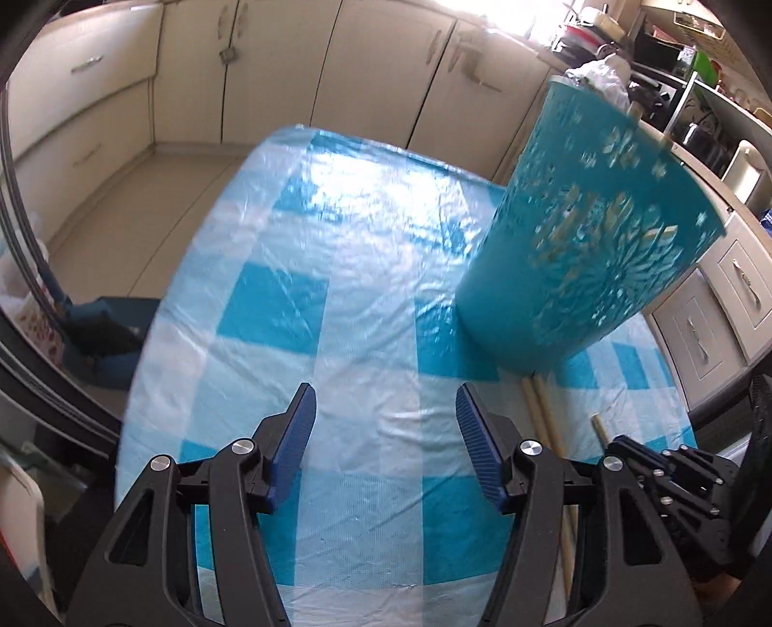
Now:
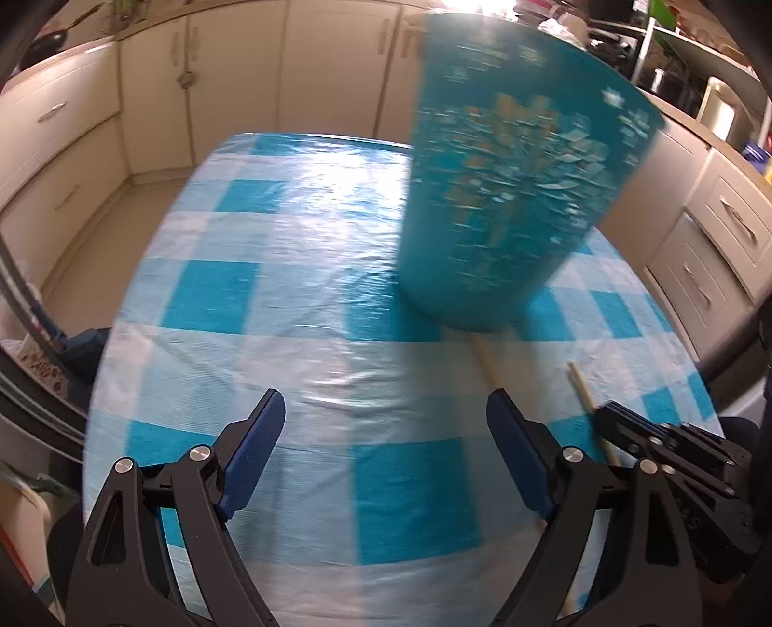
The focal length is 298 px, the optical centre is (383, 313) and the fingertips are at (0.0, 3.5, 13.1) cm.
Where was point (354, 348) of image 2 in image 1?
[426, 383]
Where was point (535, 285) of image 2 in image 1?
[588, 342]
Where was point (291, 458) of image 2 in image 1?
[367, 489]
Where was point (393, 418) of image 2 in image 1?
[457, 453]
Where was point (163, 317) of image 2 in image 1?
[220, 324]
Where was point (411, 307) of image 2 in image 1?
[473, 344]
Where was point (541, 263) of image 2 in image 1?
[602, 331]
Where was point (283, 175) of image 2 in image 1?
[345, 182]
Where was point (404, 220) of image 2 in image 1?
[474, 258]
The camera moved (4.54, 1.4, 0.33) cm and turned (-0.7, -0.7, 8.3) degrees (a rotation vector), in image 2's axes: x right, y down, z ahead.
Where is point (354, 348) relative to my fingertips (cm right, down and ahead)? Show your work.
In image 1: (426, 383)
Lens distortion: small
Corrected for the turn = (426, 383) rotated by (0.7, 0.7, -8.3) degrees = (439, 372)
Shift in x = 439 - 354 = 85 px
Pixels from centre = 439 - 383 = 56 px
Depth = (focal length × move right - pixels from centre × move ahead) / shift = (298 × 4.54 - 56 × 0.33) / 85 = (1352.92 - 18.48) / 85 = 1334.44 / 85 = 15.7 cm
Right of the camera = (x - centre x) × depth / focal length = (354 - 383) × 15.7 / 298 = -1.5 cm
Down from the camera = (y - centre y) × depth / focal length = (348 - 313) × 15.7 / 298 = 1.8 cm
Offset = (right, down, depth) - fingertips = (-1.5, 1.8, 15.7) - (0.0, 3.5, 13.1) = (-1.5, -1.7, 2.6) cm
Between the fingers? no
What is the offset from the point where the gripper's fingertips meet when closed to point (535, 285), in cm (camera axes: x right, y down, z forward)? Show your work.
In image 1: (588, 342)
Lens distortion: too large to triangulate
Depth by eye ≈ 14.4 cm
Right of the camera ≈ 8.2 cm
Down from the camera ≈ -1.5 cm
Offset = (right, down, depth) - fingertips = (8.2, -1.5, 14.4) - (0.0, 3.5, 13.1) = (8.2, -5.0, 1.3) cm
Between the fingers? no
